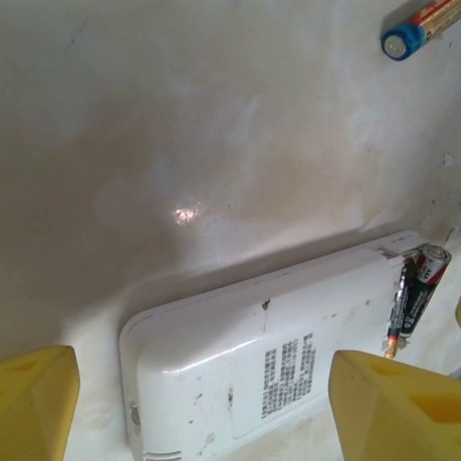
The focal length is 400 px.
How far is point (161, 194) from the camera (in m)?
0.10
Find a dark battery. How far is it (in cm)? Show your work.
Pixel: (434, 259)
Endpoints: (403, 316), (440, 247)
Apparent span = sqrt((440 - 403)^2 + (316 - 247)^2) = 78 px
Real span: about 2.9 cm
Distance = focal length * real span / apparent span = 400 * 2.9 / 78 = 14.9 cm
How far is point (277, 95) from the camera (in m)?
0.11
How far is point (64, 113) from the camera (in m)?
0.08
